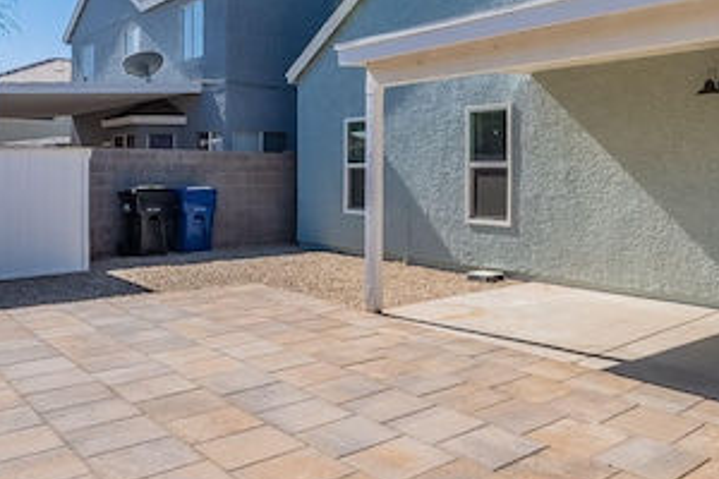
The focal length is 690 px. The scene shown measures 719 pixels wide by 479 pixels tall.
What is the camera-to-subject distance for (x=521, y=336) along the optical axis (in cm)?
645

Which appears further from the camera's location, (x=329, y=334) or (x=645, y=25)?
(x=329, y=334)

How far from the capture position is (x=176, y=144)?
17.9m

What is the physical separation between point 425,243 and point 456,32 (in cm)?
503

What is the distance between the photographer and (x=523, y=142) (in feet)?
29.8

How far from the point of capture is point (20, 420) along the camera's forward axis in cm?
494

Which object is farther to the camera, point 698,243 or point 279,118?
point 279,118

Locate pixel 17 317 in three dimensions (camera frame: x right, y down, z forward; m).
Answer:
(-3.40, 0.74, 8.09)

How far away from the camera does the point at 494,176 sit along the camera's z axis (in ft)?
31.6

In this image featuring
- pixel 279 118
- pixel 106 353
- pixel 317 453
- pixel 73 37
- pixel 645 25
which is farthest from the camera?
pixel 73 37

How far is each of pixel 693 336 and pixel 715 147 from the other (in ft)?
7.08

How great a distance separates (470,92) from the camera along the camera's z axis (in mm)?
9873

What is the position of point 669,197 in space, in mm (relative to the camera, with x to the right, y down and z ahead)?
(3486, -456, 7304)

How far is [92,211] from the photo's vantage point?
1298 cm

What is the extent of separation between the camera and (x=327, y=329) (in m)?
7.00

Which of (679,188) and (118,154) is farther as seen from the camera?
(118,154)

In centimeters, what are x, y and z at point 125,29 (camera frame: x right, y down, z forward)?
(-634, -593, 2041)

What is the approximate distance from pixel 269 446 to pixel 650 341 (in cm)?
356

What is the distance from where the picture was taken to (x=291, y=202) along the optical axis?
14.6 meters

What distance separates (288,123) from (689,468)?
45.9 feet

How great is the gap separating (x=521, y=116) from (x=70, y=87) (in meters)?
9.67

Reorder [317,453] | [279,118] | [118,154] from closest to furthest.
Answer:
[317,453] → [118,154] → [279,118]

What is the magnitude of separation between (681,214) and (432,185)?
168 inches
